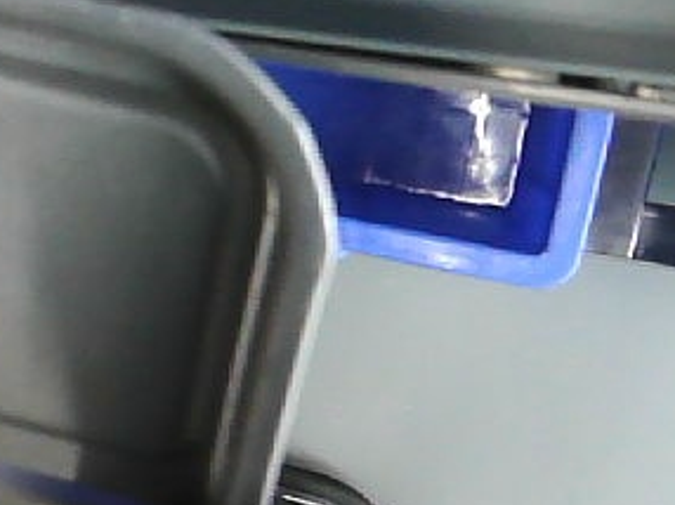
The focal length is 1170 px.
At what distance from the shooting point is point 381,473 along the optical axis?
3.352ft

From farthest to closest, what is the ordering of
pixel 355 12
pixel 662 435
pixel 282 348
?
pixel 662 435 → pixel 355 12 → pixel 282 348

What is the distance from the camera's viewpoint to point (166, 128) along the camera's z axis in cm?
11.6

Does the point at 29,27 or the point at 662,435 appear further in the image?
the point at 662,435

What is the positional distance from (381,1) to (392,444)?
0.826 meters

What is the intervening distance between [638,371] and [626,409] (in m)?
0.040

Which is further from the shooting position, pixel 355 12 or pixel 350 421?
pixel 350 421

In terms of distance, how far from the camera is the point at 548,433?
948mm

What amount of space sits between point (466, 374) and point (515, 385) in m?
0.040

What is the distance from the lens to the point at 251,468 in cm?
11.1

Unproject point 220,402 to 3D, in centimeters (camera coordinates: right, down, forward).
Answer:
(-1.2, 1.5, 11.7)

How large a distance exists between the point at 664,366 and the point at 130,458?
826 millimetres

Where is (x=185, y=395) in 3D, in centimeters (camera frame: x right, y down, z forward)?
(-1.6, 1.5, 12.3)

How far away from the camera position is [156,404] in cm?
12.5

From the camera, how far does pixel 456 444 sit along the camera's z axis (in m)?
0.968

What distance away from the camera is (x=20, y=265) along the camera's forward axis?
4.83 inches

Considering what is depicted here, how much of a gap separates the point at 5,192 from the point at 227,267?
0.025 metres

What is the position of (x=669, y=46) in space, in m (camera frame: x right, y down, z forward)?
(0.057, -0.035, 0.216)

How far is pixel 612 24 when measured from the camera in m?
0.214

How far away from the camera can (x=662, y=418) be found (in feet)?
3.051

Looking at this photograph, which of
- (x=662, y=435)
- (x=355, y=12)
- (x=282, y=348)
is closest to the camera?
(x=282, y=348)

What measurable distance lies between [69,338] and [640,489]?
0.863 metres
